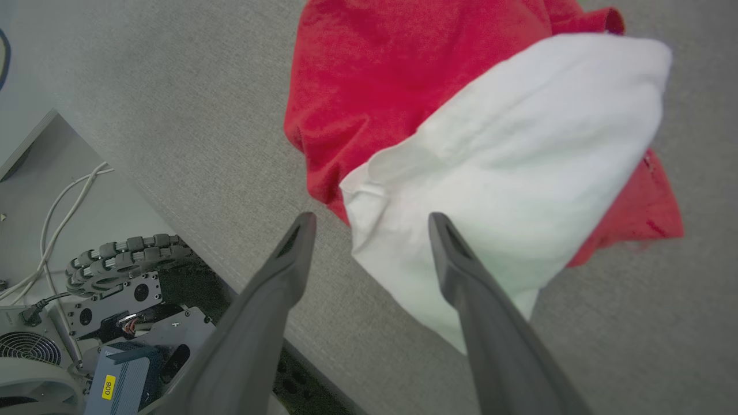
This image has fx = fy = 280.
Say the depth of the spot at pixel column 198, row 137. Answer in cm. About 20.8 centimetres.
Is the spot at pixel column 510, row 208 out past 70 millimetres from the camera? Yes.
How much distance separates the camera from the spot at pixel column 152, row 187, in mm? About 214 millimetres.
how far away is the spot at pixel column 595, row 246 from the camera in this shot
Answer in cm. About 12.9 centimetres.
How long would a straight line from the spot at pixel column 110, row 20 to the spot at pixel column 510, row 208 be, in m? About 0.383 metres.
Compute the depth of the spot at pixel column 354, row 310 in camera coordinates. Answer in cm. About 16.4 centimetres.
